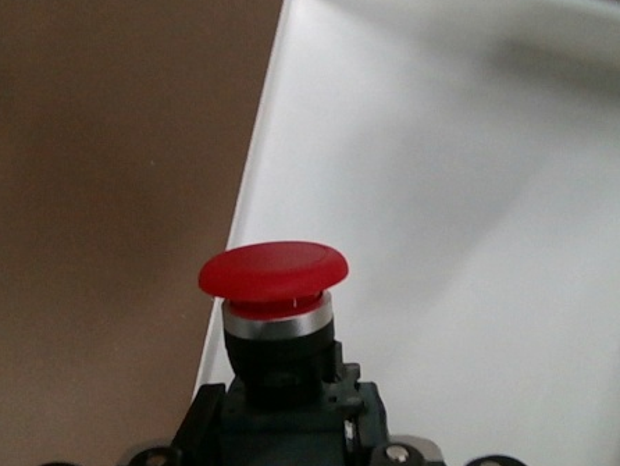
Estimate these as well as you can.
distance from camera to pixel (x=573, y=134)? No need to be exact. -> 11 inches
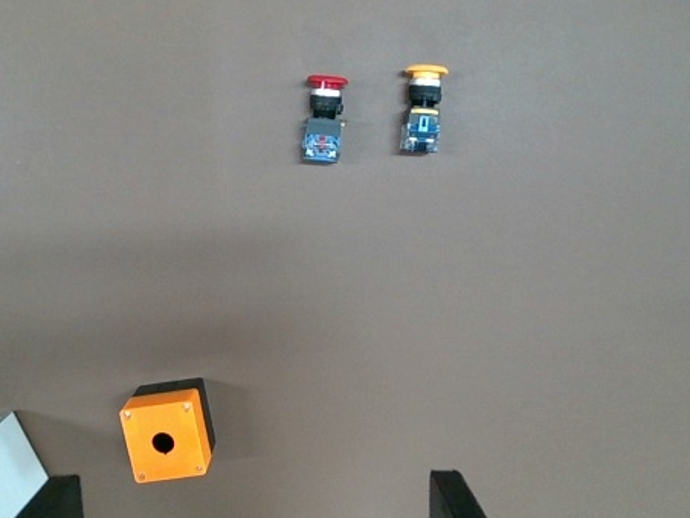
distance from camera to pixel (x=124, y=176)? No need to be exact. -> 22 inches
